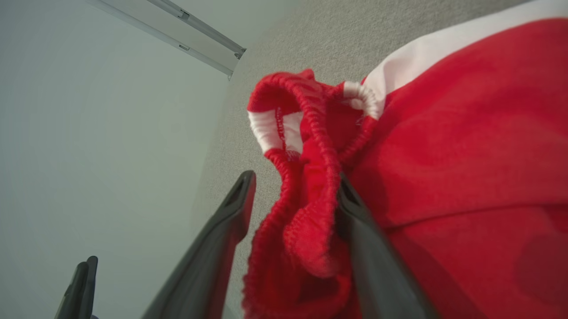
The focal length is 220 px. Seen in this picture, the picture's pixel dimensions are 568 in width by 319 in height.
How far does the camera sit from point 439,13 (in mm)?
106

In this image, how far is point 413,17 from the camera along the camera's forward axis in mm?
118

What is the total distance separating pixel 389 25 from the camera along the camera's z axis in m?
0.13

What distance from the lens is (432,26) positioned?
10.8 centimetres
